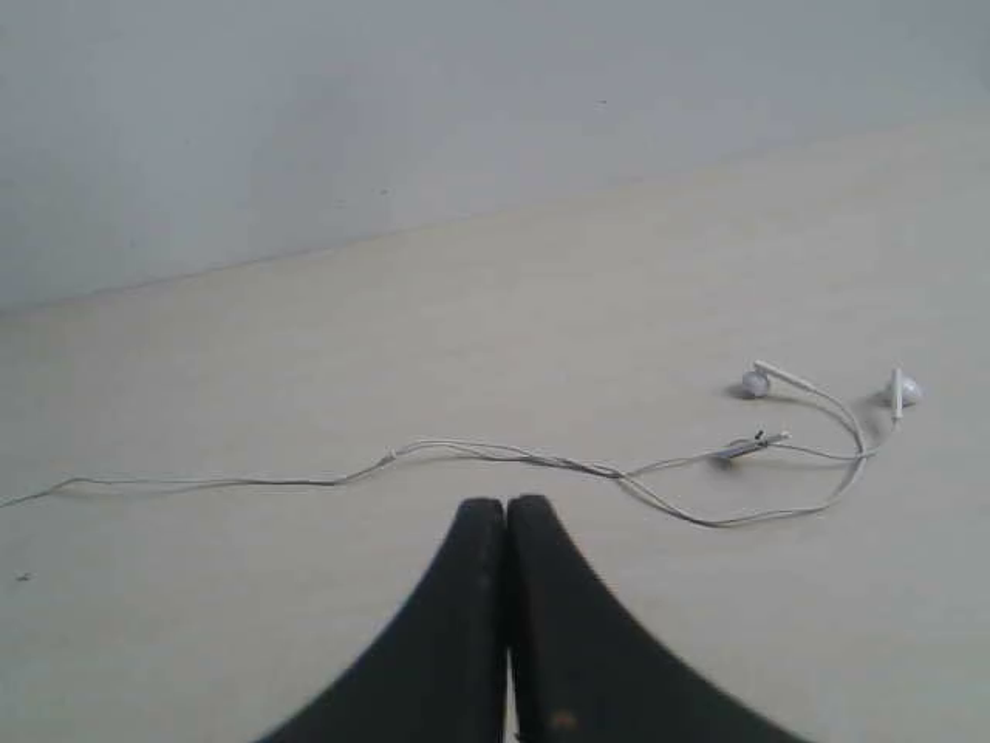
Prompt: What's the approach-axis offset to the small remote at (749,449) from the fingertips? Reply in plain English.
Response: In the gripper's forward direction, the gap from the tips to the small remote at (749,449) measures 23.8 cm.

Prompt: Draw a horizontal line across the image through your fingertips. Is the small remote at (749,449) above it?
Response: Yes.

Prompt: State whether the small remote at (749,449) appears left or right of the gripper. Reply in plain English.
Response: To grasp the small remote at (749,449), the jaws have to slide right.

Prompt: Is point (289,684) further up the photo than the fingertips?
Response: No.

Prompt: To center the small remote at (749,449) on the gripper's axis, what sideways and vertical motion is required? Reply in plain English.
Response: The sideways and vertical offset from the gripper's axis to the small remote at (749,449) is 13.0 cm to the right and 11.1 cm down.

